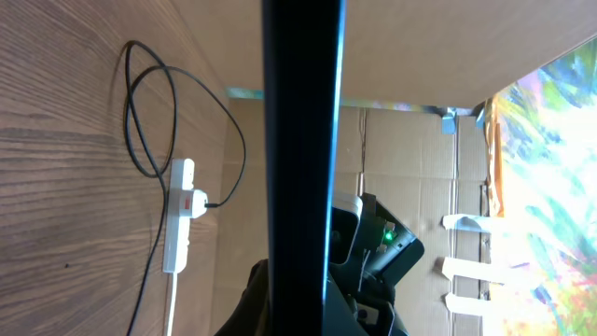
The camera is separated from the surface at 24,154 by 24.5cm.
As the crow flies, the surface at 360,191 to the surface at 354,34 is 50.8cm.
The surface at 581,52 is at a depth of 101.7cm.
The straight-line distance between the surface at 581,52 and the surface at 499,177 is 52.5cm.
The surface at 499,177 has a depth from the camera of 97.0cm.
